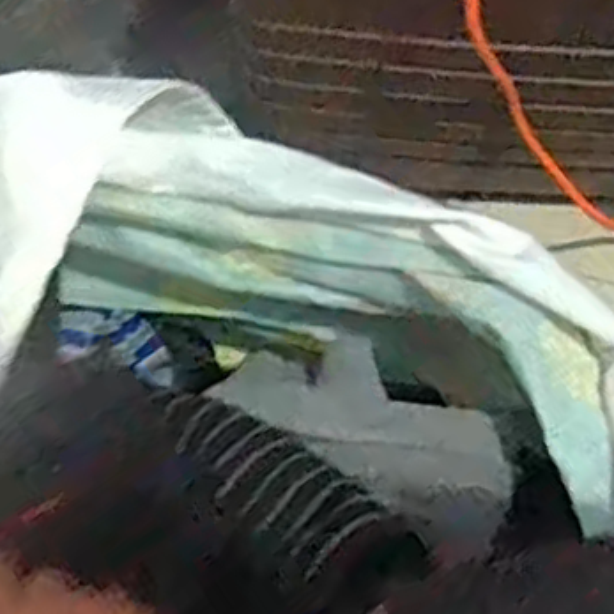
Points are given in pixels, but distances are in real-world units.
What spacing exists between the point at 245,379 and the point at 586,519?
0.202 m

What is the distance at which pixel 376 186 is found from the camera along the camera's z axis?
0.501m

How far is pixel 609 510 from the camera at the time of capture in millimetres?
448

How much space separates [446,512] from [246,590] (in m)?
0.096

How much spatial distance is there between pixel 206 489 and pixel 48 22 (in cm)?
42.1

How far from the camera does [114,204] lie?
527mm

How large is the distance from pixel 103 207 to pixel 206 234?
52 mm

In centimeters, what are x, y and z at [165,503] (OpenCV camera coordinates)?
(-6.2, 8.6, 49.3)

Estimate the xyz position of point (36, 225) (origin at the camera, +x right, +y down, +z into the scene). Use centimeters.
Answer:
(-12.3, -3.8, 48.6)

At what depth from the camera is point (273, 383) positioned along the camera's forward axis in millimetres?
564

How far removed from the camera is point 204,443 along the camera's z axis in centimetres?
50.5

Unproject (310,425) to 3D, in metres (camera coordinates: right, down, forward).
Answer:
(0.003, 0.058, 0.538)

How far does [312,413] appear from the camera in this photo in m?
0.542

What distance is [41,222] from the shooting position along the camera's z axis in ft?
1.599

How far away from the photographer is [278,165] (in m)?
0.506

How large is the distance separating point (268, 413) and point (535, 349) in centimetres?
15.0

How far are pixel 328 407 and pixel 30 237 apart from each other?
0.553ft

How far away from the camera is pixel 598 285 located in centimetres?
74.7
